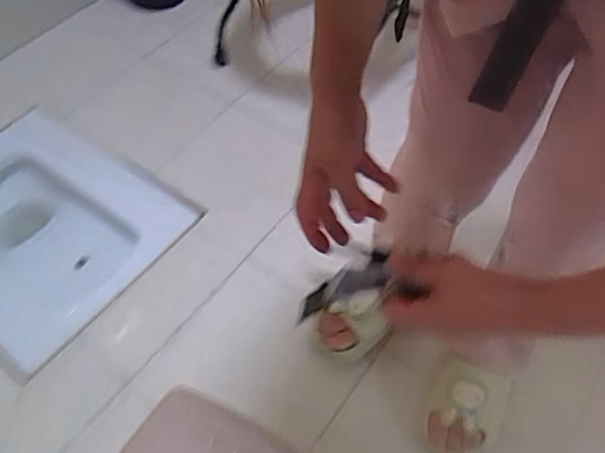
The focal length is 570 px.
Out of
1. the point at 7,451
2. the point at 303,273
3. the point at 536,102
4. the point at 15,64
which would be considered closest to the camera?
the point at 536,102

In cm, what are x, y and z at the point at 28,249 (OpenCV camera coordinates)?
(-61.4, 5.1, 126.5)

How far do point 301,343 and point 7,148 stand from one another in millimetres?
944

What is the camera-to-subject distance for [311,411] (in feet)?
3.10

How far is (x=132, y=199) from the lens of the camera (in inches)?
55.13

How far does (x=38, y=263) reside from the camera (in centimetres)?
122.5

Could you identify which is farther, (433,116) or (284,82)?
(284,82)

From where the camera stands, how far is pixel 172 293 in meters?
1.07

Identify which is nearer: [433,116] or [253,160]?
[433,116]

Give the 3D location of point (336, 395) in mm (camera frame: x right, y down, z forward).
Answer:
(56, 278, 958)

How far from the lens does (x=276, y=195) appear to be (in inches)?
45.53

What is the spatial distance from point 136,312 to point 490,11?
0.82 meters

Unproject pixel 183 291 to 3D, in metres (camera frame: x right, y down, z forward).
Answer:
(-0.224, 0.121, 1.074)

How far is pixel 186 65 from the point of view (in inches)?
64.70

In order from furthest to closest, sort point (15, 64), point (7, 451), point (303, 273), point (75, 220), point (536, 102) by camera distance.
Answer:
point (15, 64) > point (75, 220) > point (303, 273) > point (7, 451) > point (536, 102)

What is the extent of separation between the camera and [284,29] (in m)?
1.38

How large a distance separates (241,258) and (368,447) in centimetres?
40.5

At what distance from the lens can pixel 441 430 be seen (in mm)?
879

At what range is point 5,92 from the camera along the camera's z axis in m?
1.49

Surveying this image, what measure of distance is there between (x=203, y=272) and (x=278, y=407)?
29.8cm

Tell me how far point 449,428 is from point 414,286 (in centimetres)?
50.1

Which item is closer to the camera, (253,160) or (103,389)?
(103,389)

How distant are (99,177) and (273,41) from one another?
568 mm
